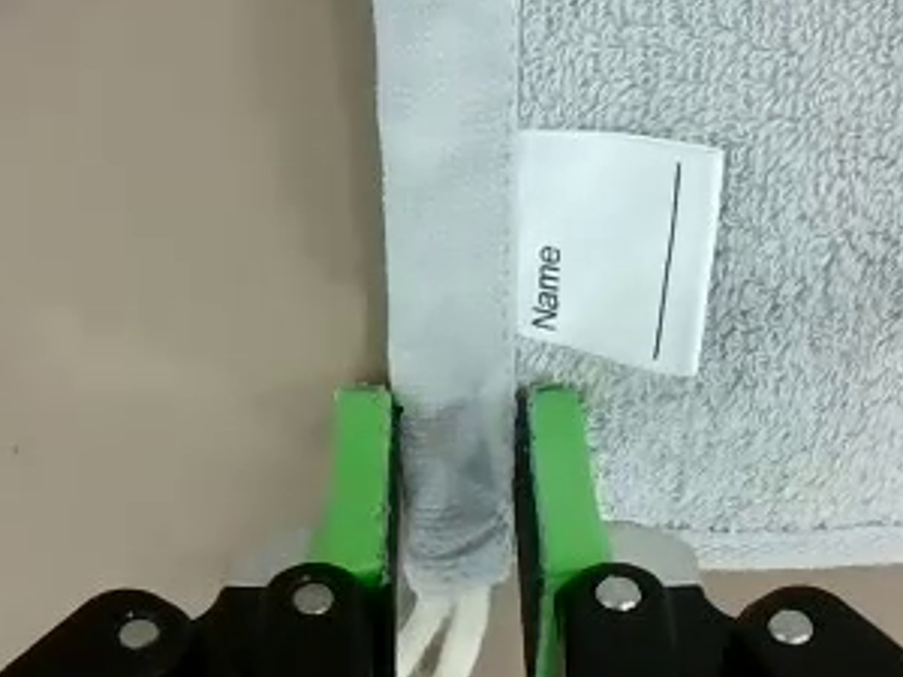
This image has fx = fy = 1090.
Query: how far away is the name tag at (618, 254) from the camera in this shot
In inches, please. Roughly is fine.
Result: 6
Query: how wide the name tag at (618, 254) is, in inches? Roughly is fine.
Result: 1
